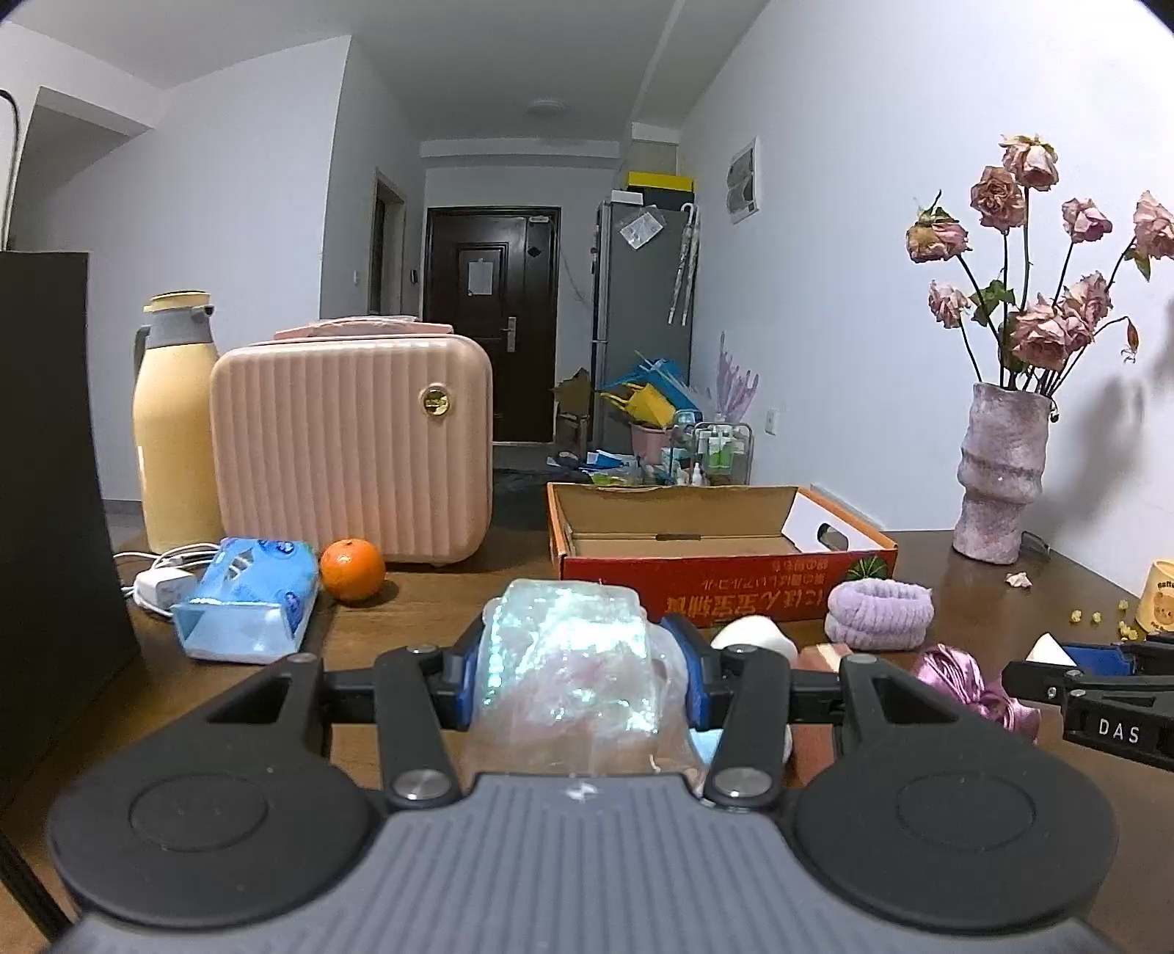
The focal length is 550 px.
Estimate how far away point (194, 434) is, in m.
0.51
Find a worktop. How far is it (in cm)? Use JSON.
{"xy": [441, 610], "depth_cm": 48.0}
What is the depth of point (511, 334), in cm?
470.2
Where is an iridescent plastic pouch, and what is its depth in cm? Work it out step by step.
Pixel: (569, 661)
Opposite edges: (475, 679), (686, 676)
Size in the image = √((686 - 475)² + (679 - 676)²) = 211 px
Physical size ≈ 4.4 cm
Depth = focal length × physical size / size in the image = 550 × 4.4 / 211 = 11.5 cm
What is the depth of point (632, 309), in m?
3.01
